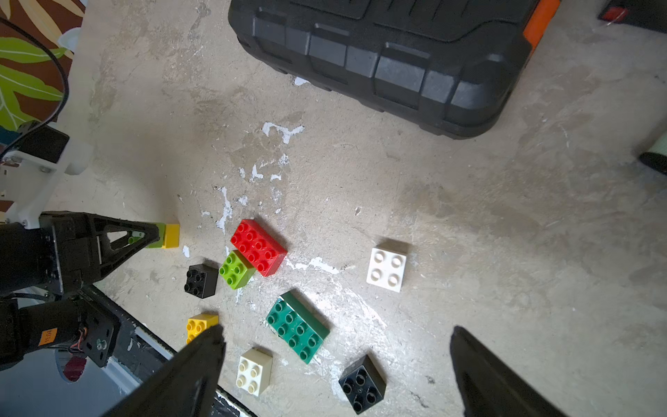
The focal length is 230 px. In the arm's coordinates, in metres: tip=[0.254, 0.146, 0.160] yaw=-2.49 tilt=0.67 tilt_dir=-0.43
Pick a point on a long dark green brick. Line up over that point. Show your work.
Long dark green brick: at (299, 329)
Where the gripper would land: (382, 283)
Gap right in the image: about -0.087 m
Gap up in the image: about -0.049 m
Image right, in the arm's axes = (cos(yaw), sin(yaw)) = (cos(-2.49), sin(-2.49)) = (-0.795, -0.606)
Image up, in the arm's axes = (-sin(yaw), cos(yaw)) = (0.606, -0.795)
Move = gap right * image right + gap up * image up = -0.087 * (-0.795, -0.606) + (-0.049) * (0.606, -0.795) = (0.039, 0.092) m
New position = tip + move = (0.254, 0.146) + (0.039, 0.092) = (0.293, 0.238) m
Length of the move = sqrt(0.039^2 + 0.092^2) = 0.100 m
Lined up before the move (within 0.02 m)? 0.100 >= 0.02, so no
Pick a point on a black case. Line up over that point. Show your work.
Black case: at (429, 59)
Where the gripper would land: (382, 283)
Gap right in the image: about 0.043 m
Gap up in the image: about 0.154 m
Image right, in the arm's axes = (cos(yaw), sin(yaw)) = (cos(-2.49), sin(-2.49)) = (-0.795, -0.606)
Image up, in the arm's axes = (-sin(yaw), cos(yaw)) = (0.606, -0.795)
Move = gap right * image right + gap up * image up = 0.043 * (-0.795, -0.606) + 0.154 * (0.606, -0.795) = (0.059, -0.148) m
New position = tip + move = (0.254, 0.146) + (0.059, -0.148) = (0.313, -0.002) m
Length of the move = sqrt(0.059^2 + (-0.148)^2) = 0.159 m
Lined up before the move (within 0.02 m)? 0.159 >= 0.02, so no
